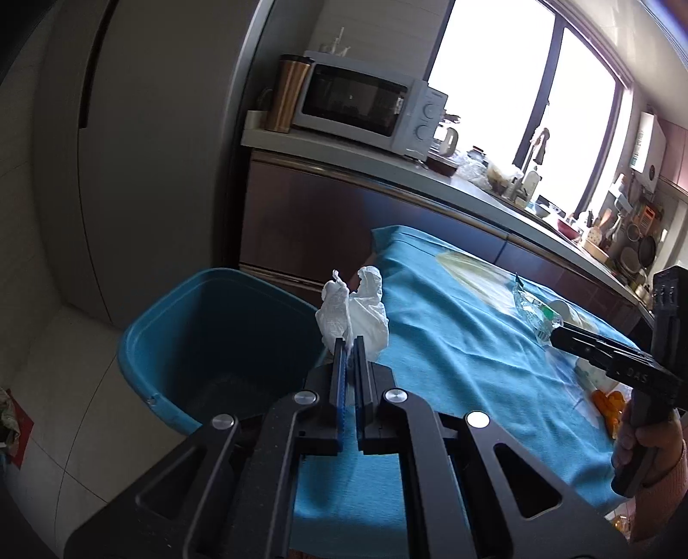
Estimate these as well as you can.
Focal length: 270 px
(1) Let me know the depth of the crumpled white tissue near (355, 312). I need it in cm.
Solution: 13.3
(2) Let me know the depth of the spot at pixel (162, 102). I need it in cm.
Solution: 36.9
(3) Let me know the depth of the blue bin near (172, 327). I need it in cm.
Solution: 26.8
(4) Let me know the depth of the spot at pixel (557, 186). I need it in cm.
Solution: 121.5
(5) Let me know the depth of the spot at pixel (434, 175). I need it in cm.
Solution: 67.5
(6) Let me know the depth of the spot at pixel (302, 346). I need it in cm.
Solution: 32.9
